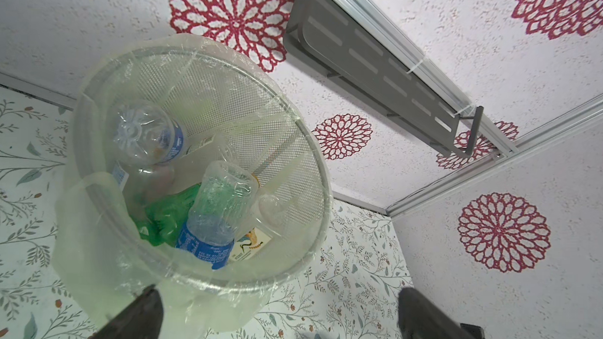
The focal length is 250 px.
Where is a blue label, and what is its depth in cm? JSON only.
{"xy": [213, 253], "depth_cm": 26.4}
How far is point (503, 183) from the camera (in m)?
0.71
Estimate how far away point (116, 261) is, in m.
0.16
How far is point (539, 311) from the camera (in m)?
0.60
